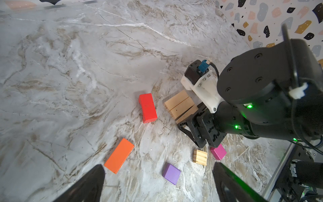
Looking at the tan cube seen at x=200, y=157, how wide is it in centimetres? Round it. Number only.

4

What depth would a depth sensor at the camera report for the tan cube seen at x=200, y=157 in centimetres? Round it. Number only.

28

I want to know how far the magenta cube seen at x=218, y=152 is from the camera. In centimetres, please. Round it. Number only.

30

